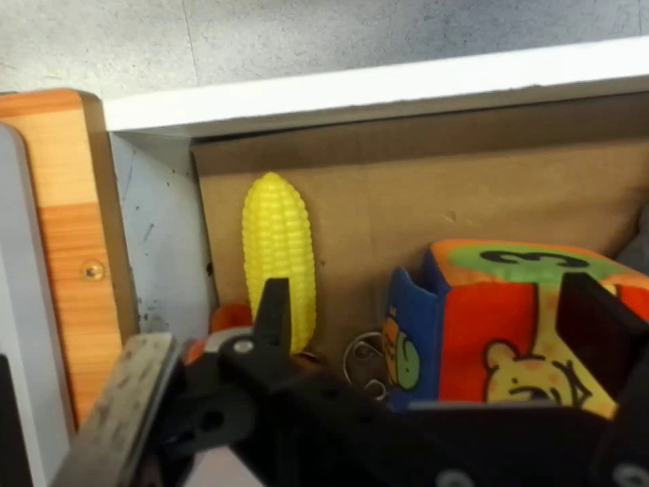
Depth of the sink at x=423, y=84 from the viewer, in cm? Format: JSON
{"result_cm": 18.1}

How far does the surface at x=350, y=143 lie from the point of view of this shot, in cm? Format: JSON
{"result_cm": 24.2}

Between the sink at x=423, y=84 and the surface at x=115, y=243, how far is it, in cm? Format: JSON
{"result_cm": 12.8}

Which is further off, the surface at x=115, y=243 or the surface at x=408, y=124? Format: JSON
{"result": "surface at x=408, y=124"}

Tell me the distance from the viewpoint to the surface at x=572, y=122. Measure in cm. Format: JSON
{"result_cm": 22.4}

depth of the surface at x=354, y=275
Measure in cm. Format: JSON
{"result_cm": 25.4}

